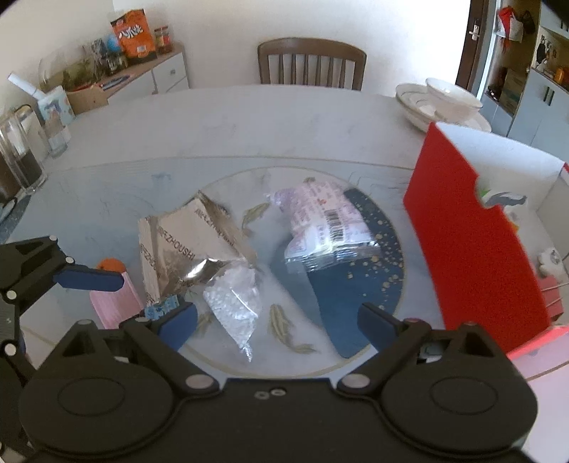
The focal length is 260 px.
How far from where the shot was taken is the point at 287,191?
0.796 ft

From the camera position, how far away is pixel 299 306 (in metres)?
0.21

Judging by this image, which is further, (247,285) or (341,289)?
(341,289)

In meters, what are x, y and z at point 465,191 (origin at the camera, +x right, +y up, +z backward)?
(0.146, 0.040, -0.167)

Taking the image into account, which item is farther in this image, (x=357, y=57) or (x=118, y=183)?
(x=357, y=57)

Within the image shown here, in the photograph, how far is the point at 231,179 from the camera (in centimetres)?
31.9

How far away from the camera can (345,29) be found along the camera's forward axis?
82.9cm

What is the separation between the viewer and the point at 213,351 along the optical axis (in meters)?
0.19

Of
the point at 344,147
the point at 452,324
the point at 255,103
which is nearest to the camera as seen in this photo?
the point at 452,324

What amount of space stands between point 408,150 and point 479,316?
296 millimetres

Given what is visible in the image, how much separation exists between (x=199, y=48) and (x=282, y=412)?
135.2cm

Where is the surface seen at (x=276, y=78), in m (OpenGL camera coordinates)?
(-0.008, 0.739, -1.032)

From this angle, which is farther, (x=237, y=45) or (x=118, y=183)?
(x=237, y=45)

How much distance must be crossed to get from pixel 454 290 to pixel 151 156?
430 mm

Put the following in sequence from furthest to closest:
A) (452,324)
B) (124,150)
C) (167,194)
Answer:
(124,150), (167,194), (452,324)

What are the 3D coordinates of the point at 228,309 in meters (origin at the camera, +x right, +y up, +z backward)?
(-0.038, -0.050, -0.193)

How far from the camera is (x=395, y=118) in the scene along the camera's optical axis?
43.1 cm

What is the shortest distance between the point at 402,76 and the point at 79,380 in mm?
1361

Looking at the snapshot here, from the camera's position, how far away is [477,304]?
0.15 meters

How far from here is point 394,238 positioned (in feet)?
0.84

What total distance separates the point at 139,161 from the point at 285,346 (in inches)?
13.69

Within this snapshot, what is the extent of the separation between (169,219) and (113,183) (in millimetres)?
194

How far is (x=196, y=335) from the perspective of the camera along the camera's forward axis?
0.20 metres
